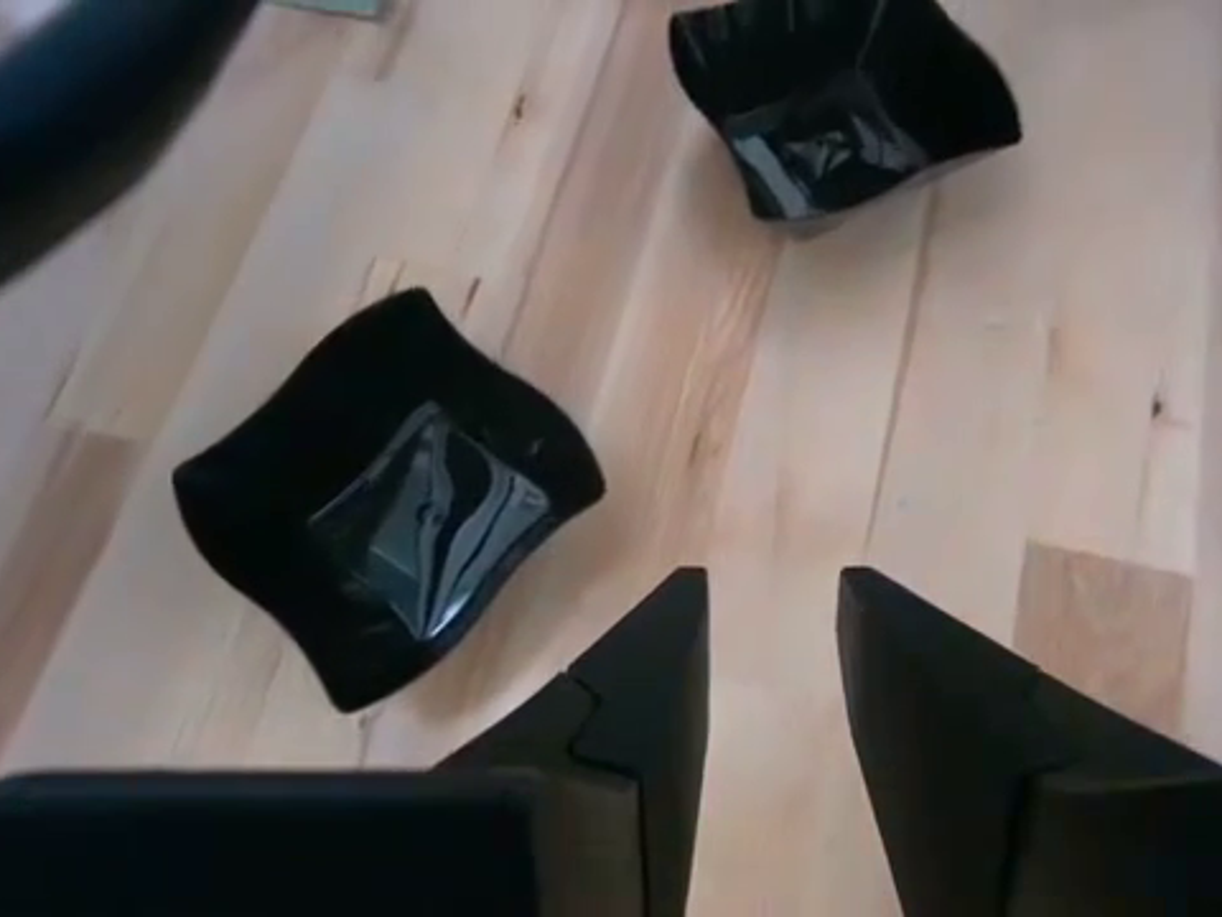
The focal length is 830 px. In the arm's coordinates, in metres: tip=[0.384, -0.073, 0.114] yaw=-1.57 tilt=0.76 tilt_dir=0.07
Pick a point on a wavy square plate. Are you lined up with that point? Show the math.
Wavy square plate: pixel (388, 497)
Where the gripper would land if it went straight down: (773, 717)
Error right in the image ≈ -0.111 m
Error up in the image ≈ 0.062 m
Image right, in the arm's axes = (cos(yaw), sin(yaw)) = (cos(-1.57), sin(-1.57)) = (0.001, -1.000)
Image up, in the arm's axes = (-sin(yaw), cos(yaw)) = (1.000, 0.001)
Move = error right * image right + error up * image up = -0.111 * (0.001, -1.000) + 0.062 * (1.000, 0.001) = (0.062, 0.111) m
Target = tip + move = (0.384, -0.073) + (0.062, 0.111) = (0.446, 0.038) m
Length of the move = sqrt(0.062^2 + 0.111^2) = 0.127 m
Lined up (within 0.02 m)? 0.127 >= 0.02, so no
